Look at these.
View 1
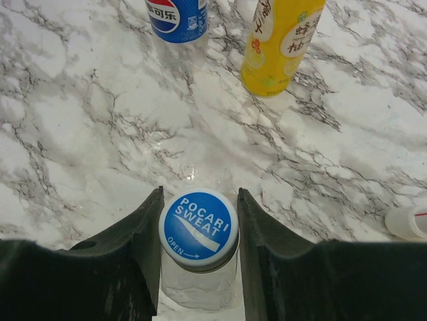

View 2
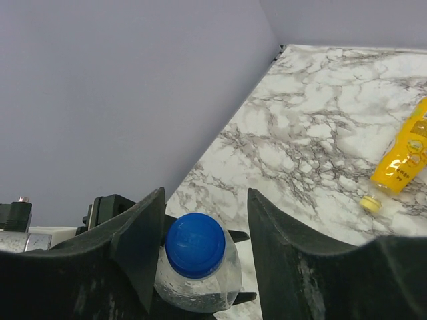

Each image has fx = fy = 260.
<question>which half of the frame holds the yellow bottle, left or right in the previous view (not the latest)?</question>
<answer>Right</answer>
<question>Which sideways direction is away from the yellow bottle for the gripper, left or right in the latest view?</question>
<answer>Left</answer>
